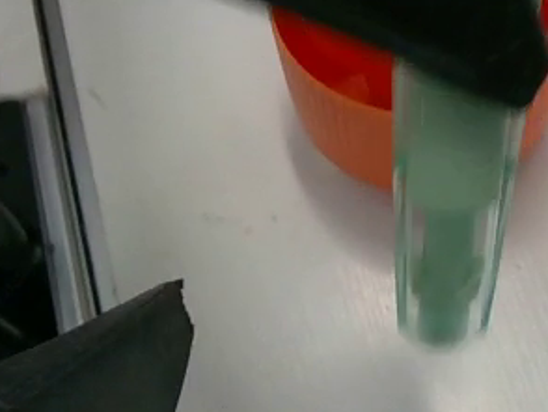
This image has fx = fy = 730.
1. Can you tell how far the cup at pixel (347, 118) is from the camera (m)?
0.328 metres.
2. I'd like the distance from the camera to pixel (224, 405). I need it in m.
0.361 metres.
3. What's the depth of pixel (323, 62) in this frame (m)?
0.382 metres.
4. Please identify which of pixel (116, 43) and pixel (82, 310) is nearest the camera.
Pixel (82, 310).
5. For this image, determine the depth of pixel (207, 276). I need it in m.
0.394 metres.
6. the depth at pixel (224, 122) (m)?
0.436 metres.
7. What depth would a depth sensor at the camera report for pixel (243, 299) (m)?
0.384 metres.
